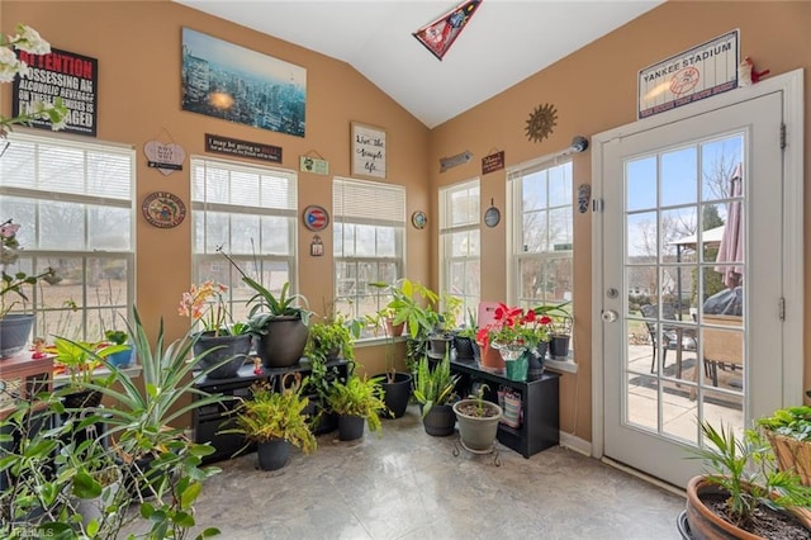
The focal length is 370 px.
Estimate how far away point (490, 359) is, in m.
2.688
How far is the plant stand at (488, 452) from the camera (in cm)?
245.7
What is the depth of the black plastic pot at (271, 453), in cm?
227.1
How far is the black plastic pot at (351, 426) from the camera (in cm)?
266.4
